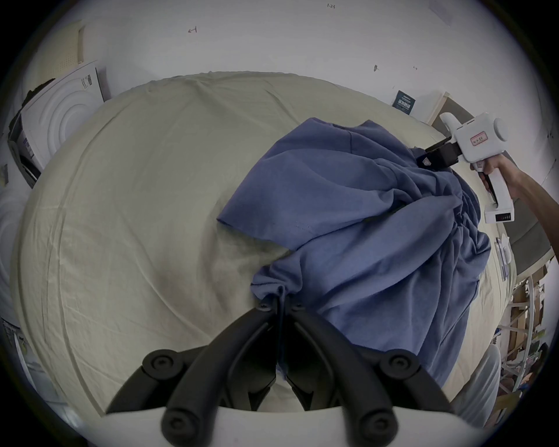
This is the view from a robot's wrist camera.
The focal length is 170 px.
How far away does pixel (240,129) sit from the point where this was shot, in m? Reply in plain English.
It's about 0.196 meters away.
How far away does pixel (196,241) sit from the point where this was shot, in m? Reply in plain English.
It's about 0.115 meters away.
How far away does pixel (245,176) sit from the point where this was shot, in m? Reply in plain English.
It's about 0.152 meters away.
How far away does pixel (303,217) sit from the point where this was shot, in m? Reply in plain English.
It's about 0.127 meters away.
